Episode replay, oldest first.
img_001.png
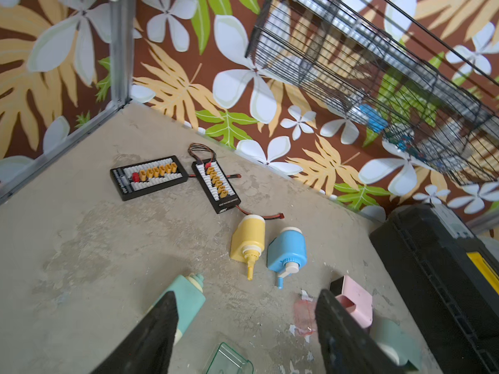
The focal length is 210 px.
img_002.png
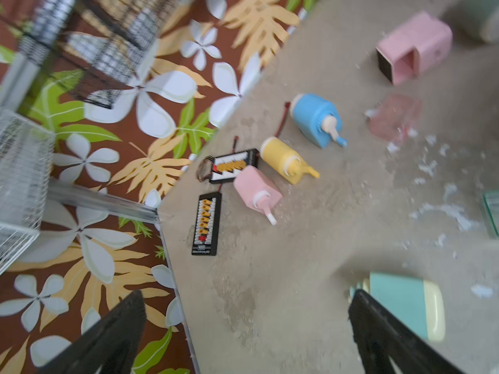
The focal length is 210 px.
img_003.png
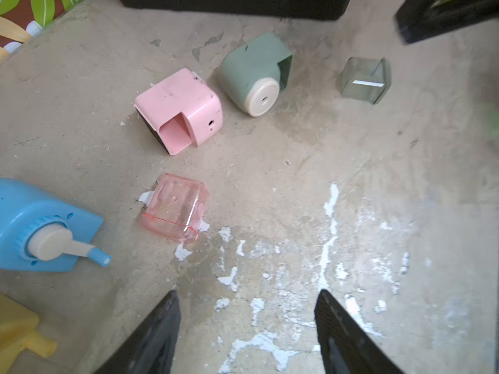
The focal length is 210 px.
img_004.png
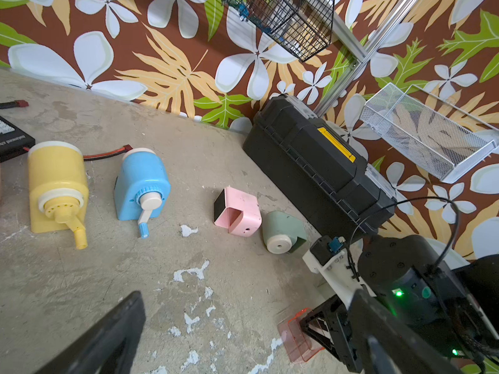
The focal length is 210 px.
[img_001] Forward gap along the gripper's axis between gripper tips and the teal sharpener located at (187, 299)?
Approx. 5.0 inches.
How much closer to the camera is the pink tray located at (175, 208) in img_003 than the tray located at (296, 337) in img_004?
3.8 inches.
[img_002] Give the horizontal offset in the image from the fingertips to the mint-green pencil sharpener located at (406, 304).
Right by 6.4 inches.
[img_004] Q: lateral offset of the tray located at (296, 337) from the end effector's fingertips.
Right by 2.9 inches.
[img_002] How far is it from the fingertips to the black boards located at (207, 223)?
Approx. 16.8 inches.
